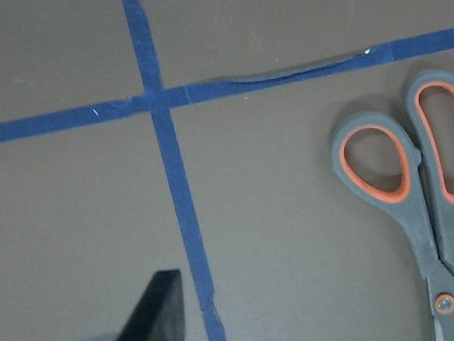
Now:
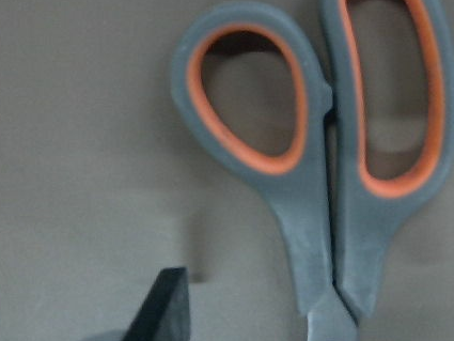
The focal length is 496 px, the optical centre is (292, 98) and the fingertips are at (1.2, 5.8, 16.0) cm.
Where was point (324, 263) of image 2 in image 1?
[431, 247]
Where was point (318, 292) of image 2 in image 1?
[431, 263]
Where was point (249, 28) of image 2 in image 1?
[369, 127]
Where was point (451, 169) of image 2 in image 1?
out of view
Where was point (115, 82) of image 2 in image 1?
[298, 167]
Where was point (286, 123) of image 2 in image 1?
[396, 172]
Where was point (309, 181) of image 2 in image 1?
[415, 202]
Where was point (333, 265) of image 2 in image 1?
[437, 247]
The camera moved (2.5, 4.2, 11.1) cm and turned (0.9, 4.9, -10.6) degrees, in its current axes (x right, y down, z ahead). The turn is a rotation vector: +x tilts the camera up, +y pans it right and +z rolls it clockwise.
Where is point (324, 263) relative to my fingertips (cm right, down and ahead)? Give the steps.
Match in image 1: (431, 247)
Lens distortion: small
Without the rotation = (431, 247) rotated by (-0.9, -4.9, 10.6) degrees = (357, 272)
Parallax in x = 357 − 324 = 33 px
Pixels from centre = 357 − 292 = 65 px
Depth = (focal length × move right − pixels from centre × move ahead) / parallax = (496 × 2.5 − 65 × 11.1) / 33 = (1240 − 721.5) / 33 = 518.5 / 33 = 15.7 cm
Right of the camera = (x − centre x) × depth / focal length = (324 − 292) × 15.7 / 496 = 1.0 cm
Down from the camera = (y − centre y) × depth / focal length = (263 − 98) × 15.7 / 496 = 5.2 cm
Offset = (right, down, depth) − fingertips = (1.0, 5.2, 15.7) − (1.2, 5.8, 16.0) = (-0.2, -0.6, -0.3) cm
Between the fingers? yes
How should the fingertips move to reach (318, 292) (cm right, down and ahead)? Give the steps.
Match in image 1: (431, 263)
Lens distortion: small
Without the rotation = (431, 263) rotated by (-0.9, -4.9, 10.6) degrees = (354, 287)
Parallax in x = 354 − 318 = 36 px
Pixels from centre = 354 − 292 = 62 px
Depth = (focal length × move right − pixels from centre × move ahead) / parallax = (496 × 2.5 − 62 × 11.1) / 36 = (1240 − 688.2) / 36 = 551.8 / 36 = 15.3 cm
Right of the camera = (x − centre x) × depth / focal length = (318 − 292) × 15.3 / 496 = 0.8 cm
Down from the camera = (y − centre y) × depth / focal length = (292 − 98) × 15.3 / 496 = 6.0 cm
Offset = (right, down, depth) − fingertips = (0.8, 6.0, 15.3) − (1.2, 5.8, 16.0) = (-0.4, 0.2, -0.7) cm
Between the fingers? yes
